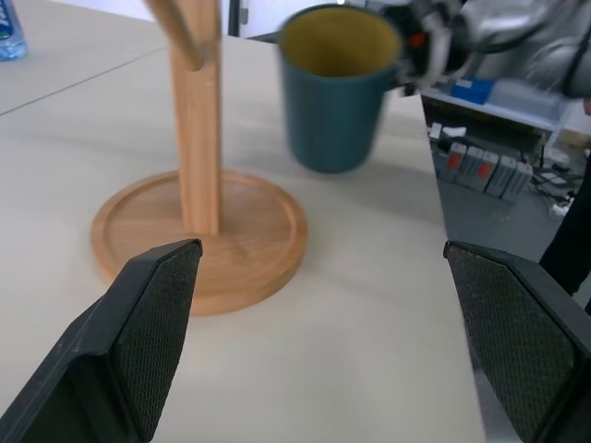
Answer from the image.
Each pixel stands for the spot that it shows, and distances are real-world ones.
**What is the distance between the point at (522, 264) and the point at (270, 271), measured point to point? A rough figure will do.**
roughly 15 cm

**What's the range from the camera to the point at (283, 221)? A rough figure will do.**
roughly 25 cm

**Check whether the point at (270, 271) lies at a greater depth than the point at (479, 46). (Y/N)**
N

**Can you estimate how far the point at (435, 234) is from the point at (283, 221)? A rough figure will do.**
roughly 12 cm

